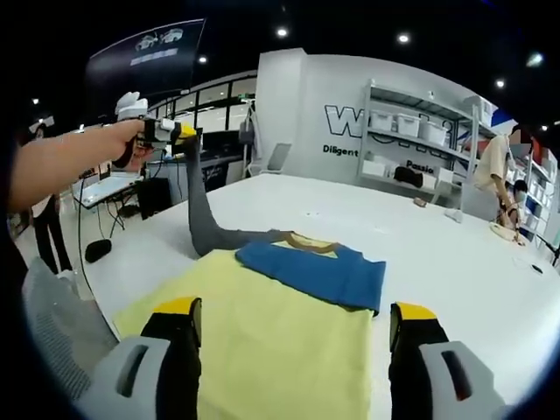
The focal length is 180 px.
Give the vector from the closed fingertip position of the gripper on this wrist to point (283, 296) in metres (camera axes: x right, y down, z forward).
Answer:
(-0.023, 0.069, 0.152)

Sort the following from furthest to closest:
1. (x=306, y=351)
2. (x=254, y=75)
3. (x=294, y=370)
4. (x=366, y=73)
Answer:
(x=254, y=75) → (x=366, y=73) → (x=306, y=351) → (x=294, y=370)

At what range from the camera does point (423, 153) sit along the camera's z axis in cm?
210.1

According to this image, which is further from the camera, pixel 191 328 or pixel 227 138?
pixel 227 138

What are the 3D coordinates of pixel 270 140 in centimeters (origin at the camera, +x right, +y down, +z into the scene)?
(-29.8, -114.9, 252.1)

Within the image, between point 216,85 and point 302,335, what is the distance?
456.0 cm

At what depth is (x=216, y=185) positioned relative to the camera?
7.592 ft

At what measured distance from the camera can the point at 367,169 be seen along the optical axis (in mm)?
1950

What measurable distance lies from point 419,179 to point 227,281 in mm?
2227

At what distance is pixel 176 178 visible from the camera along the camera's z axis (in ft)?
6.620

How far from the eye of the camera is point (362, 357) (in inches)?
6.73

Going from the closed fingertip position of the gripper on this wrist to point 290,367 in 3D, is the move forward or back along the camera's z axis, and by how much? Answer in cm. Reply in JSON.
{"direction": "forward", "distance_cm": 3.9}

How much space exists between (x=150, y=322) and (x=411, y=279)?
421 mm

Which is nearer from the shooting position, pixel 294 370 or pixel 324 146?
pixel 294 370

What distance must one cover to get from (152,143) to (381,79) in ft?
9.792

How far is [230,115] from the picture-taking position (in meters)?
3.267

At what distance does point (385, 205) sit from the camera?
2.566 feet

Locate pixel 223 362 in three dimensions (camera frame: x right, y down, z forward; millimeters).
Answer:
(-82, 173, 161)

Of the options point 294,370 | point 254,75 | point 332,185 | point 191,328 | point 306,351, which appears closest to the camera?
point 191,328

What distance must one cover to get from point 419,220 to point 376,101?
7.559 feet

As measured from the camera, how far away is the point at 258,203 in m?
0.671

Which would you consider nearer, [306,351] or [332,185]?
[306,351]

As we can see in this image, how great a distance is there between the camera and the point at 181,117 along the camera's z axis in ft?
11.848

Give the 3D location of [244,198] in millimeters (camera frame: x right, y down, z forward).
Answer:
(-188, -84, 726)

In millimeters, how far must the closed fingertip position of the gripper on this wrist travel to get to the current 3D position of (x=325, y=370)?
134

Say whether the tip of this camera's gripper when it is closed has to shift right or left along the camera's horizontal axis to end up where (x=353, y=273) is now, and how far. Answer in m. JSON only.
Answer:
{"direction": "right", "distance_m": 0.107}

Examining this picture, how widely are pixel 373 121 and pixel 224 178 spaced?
6.741 ft
